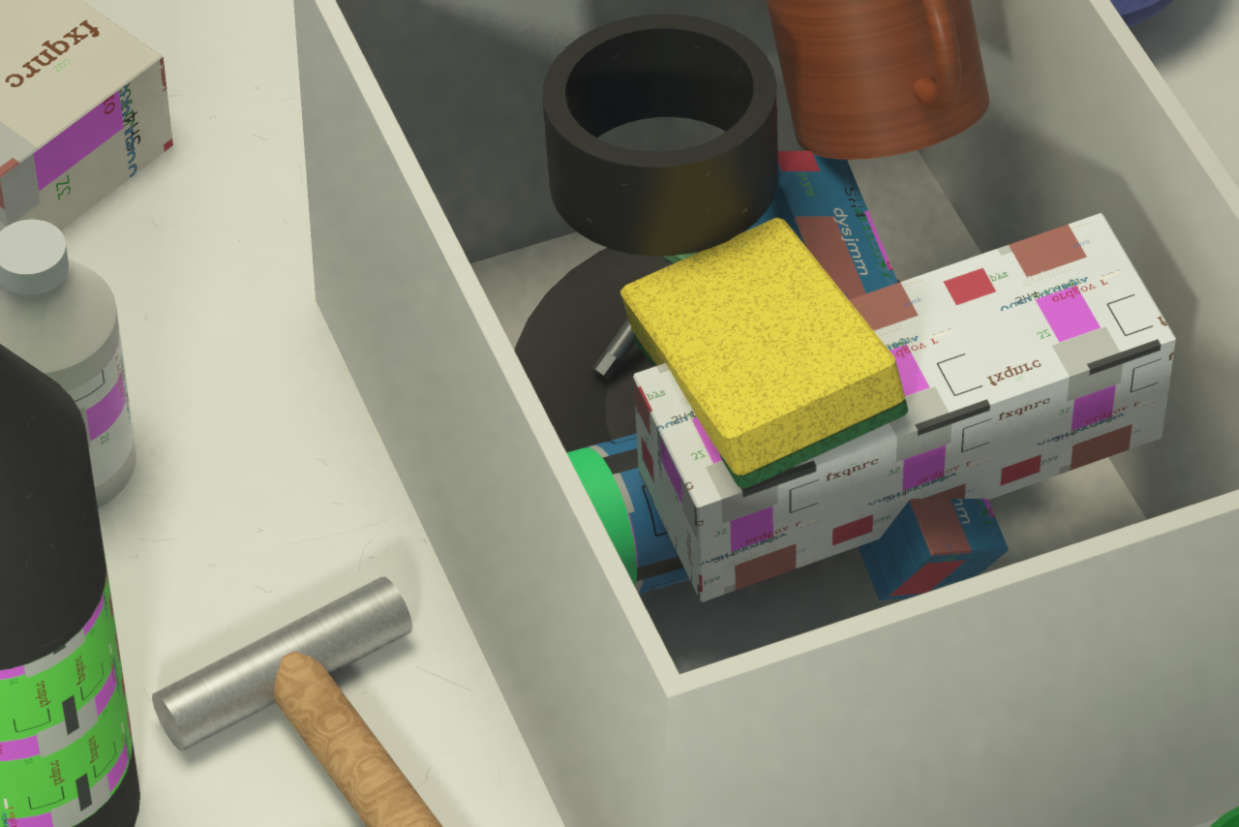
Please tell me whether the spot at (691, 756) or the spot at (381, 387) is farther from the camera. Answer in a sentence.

I'd go with the spot at (381, 387).

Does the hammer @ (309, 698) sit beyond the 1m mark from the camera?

Yes.

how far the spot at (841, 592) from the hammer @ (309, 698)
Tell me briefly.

About 0.24m, straight-line.

